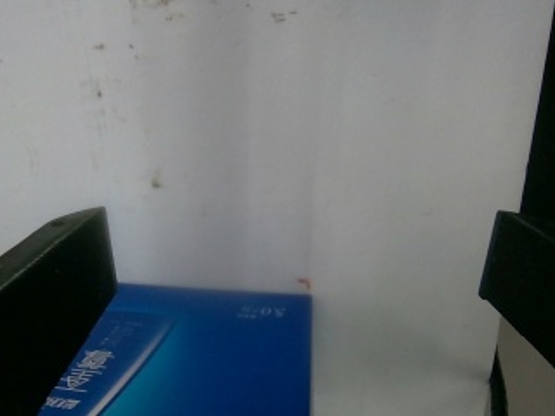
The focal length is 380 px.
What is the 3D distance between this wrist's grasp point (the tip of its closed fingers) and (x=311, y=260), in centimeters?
17.6

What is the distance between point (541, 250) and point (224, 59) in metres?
0.222

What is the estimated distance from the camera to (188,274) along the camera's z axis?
299mm

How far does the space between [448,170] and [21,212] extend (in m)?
0.329

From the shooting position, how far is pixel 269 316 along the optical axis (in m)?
0.264

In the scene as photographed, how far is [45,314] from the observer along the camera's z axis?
6.9 centimetres

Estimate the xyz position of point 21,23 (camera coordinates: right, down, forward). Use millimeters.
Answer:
(-181, -131, 256)

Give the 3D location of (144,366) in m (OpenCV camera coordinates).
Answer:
(-0.076, 0.090, 0.209)

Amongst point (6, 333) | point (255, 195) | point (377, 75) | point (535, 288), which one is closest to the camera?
point (6, 333)

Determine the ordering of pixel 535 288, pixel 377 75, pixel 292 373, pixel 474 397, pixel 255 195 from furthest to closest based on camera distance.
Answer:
pixel 474 397 > pixel 255 195 > pixel 377 75 > pixel 292 373 > pixel 535 288

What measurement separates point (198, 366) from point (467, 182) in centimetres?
20.9

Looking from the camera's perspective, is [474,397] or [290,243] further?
[474,397]

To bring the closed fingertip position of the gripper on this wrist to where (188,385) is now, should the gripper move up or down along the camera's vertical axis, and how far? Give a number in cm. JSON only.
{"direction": "down", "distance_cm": 8.7}

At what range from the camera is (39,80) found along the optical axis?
0.266 meters

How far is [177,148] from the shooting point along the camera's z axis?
0.271 metres

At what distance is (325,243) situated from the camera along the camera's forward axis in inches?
11.05

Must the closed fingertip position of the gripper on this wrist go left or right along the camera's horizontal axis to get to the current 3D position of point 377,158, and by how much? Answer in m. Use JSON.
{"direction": "right", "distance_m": 0.064}

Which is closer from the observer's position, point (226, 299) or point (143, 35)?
point (143, 35)

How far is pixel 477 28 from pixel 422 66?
0.037 metres

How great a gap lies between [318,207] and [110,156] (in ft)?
0.524

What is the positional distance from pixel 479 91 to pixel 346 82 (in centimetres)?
8.4

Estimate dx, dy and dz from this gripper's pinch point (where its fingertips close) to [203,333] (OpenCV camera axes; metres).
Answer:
(-0.052, 0.074, 0.127)

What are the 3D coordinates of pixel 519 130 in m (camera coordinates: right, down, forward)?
(0.155, -0.050, 0.248)

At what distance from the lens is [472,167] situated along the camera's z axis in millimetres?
257

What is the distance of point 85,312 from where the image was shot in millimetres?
83

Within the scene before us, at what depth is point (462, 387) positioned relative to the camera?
1.003 ft

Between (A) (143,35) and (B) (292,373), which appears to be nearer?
(B) (292,373)
